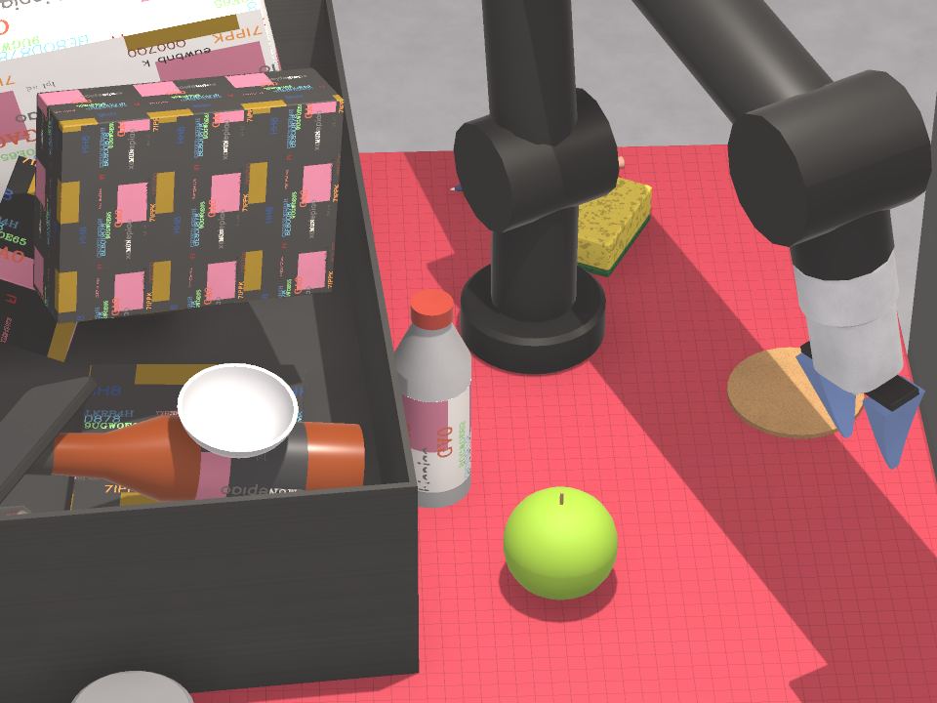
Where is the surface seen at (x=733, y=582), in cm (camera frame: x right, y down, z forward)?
(18.6, 16.2, 236.2)

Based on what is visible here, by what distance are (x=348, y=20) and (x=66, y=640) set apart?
2.140m

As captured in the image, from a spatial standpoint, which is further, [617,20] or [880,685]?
[617,20]

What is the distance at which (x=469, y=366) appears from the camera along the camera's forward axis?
2.364 meters

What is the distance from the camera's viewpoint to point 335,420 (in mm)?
2492

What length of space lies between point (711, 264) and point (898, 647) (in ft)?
1.456

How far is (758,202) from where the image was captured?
6.690 ft

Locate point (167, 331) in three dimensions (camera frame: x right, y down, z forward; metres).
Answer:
(-0.231, -0.015, 2.573)

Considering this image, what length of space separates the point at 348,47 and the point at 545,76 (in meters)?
1.845

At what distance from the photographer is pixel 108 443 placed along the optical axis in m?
2.305

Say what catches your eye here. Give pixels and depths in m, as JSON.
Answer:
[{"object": "box", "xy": [185, 193], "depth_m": 2.325}]

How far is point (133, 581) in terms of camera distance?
220.4 centimetres

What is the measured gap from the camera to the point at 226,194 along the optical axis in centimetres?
233.9

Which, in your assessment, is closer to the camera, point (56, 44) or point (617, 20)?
point (56, 44)

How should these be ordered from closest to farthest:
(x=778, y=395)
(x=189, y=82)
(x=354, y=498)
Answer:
(x=354, y=498) → (x=189, y=82) → (x=778, y=395)

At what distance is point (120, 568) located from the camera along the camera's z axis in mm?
2196

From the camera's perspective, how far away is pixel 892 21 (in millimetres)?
4279

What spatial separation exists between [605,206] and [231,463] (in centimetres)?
47.4
